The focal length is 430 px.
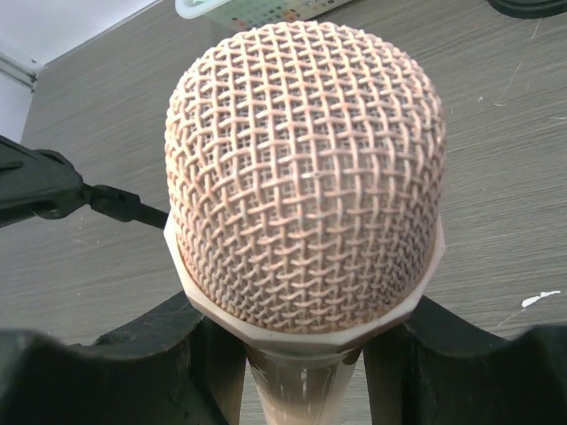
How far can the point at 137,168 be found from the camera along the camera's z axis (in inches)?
24.19

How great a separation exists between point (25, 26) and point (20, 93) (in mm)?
157

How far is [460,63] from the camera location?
0.394 metres

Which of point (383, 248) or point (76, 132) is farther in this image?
point (76, 132)

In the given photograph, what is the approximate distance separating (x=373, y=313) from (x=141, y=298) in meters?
0.497

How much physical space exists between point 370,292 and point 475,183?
1.056ft

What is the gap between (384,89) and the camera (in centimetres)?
6.4

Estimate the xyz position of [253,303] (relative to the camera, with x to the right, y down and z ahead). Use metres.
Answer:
(-0.005, 0.014, 0.069)

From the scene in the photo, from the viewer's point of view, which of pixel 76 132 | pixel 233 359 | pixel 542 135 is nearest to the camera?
pixel 233 359

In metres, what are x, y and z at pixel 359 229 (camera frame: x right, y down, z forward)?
(0.011, 0.002, 0.060)

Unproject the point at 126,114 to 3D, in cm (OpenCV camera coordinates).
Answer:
(-23.8, -15.0, 67.8)

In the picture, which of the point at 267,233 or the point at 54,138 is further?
the point at 54,138

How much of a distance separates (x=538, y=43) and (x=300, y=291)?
39.9 cm

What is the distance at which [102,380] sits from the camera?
4.7 cm

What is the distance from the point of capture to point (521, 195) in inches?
12.89

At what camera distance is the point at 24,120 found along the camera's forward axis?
0.949 metres

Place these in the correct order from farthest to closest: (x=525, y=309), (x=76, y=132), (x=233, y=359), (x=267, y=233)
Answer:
1. (x=76, y=132)
2. (x=525, y=309)
3. (x=233, y=359)
4. (x=267, y=233)

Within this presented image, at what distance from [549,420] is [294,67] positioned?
54 millimetres

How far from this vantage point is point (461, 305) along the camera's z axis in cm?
32.6

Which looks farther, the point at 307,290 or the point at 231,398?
the point at 231,398

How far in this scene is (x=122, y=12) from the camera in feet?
2.645

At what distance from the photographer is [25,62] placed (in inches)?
36.68
